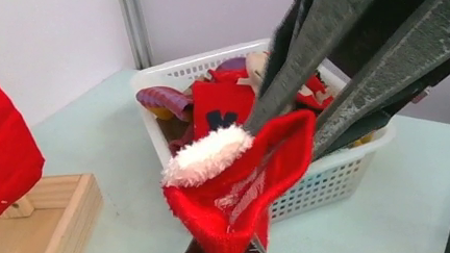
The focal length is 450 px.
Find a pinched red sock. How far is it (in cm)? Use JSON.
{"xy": [234, 171], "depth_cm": 12.6}
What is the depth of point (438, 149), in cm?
63.9
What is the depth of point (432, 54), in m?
0.132
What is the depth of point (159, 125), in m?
0.589
